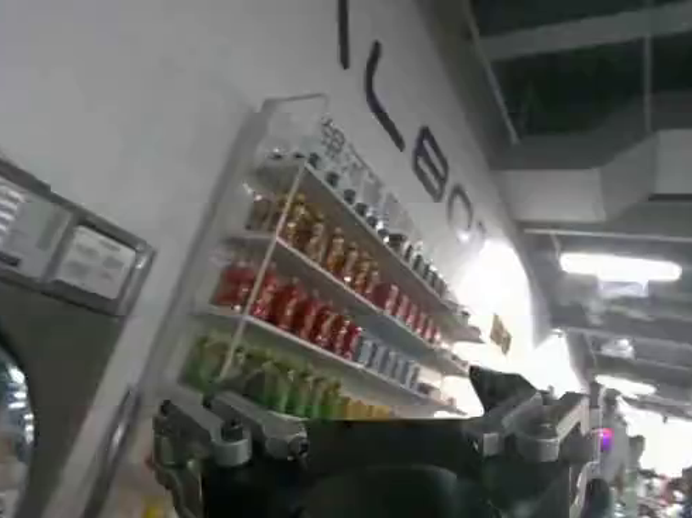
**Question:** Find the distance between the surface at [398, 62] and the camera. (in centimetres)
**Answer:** 311.9 centimetres

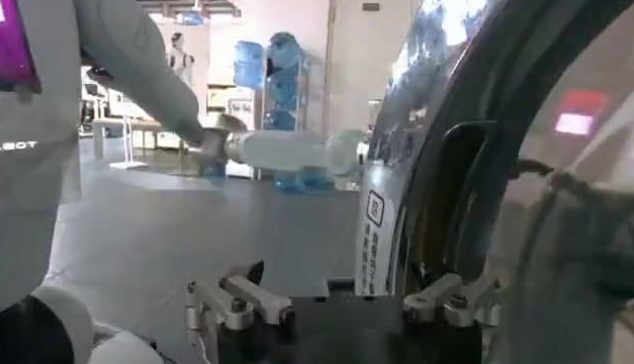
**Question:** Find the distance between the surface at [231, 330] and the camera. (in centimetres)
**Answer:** 12.9 centimetres

